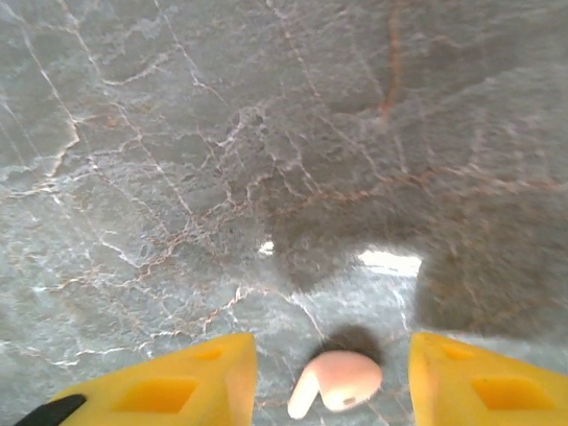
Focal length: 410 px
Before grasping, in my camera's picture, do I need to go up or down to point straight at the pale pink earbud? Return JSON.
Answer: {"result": "down"}
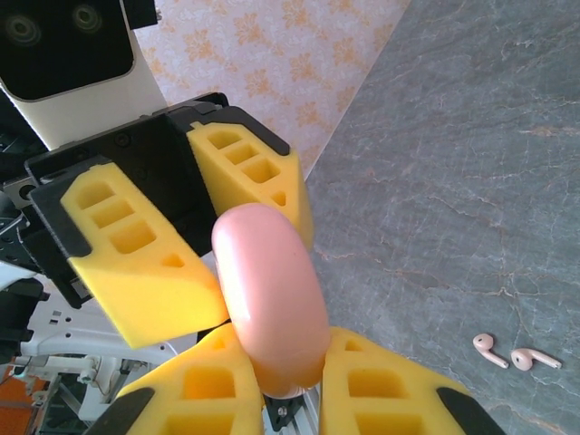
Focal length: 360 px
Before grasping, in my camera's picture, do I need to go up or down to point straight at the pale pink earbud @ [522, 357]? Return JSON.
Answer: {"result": "down"}
